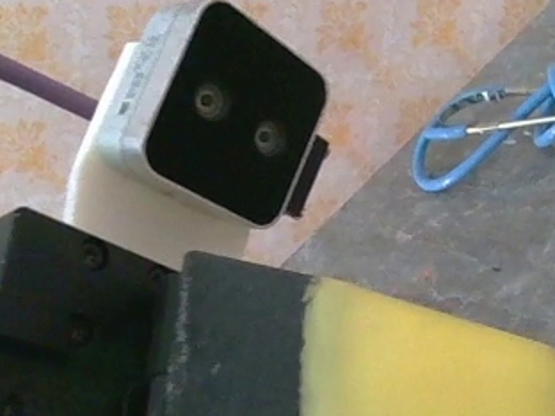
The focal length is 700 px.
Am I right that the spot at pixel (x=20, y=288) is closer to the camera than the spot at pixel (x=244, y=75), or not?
Yes

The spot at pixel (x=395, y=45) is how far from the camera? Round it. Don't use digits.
Sixty-seven centimetres

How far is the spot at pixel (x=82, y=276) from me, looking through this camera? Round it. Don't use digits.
Thirteen centimetres

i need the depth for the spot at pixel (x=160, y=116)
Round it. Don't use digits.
Fifteen centimetres

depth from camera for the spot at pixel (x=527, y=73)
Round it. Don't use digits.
Fifty-five centimetres

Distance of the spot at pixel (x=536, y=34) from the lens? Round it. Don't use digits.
Fifty-eight centimetres

